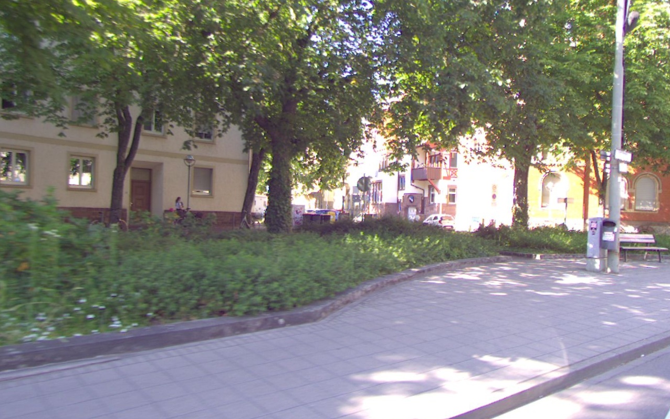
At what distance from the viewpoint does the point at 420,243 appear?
12164 millimetres

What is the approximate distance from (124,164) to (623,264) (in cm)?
1956

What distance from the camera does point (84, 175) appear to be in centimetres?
2548

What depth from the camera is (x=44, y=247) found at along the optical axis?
589 cm

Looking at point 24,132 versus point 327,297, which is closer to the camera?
point 327,297

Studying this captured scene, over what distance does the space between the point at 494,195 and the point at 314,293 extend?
33214mm

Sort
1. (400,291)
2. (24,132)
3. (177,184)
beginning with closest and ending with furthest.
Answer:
(400,291) → (24,132) → (177,184)

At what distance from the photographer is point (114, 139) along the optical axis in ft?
86.4

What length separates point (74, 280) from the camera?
6.20 meters

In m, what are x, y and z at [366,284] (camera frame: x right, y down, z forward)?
(0.48, 1.12, 7.97)

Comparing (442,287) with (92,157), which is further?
(92,157)

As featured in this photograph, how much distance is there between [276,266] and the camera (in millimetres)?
6153

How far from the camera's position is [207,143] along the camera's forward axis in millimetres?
30043

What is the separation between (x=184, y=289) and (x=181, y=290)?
0.04 metres

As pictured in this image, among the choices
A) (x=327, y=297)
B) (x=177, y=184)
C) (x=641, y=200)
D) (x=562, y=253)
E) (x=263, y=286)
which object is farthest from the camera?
(x=641, y=200)

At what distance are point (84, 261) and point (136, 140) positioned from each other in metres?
22.9

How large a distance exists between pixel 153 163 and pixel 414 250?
837 inches

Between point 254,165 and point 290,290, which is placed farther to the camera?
point 254,165

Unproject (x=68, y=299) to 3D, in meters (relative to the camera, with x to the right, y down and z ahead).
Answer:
(-2.70, 0.87, 5.23)

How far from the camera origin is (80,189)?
25012mm

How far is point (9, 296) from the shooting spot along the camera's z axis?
4826 millimetres

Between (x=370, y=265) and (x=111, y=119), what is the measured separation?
21.5 meters

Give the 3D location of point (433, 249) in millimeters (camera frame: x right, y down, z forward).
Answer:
(2255, 885, 11888)
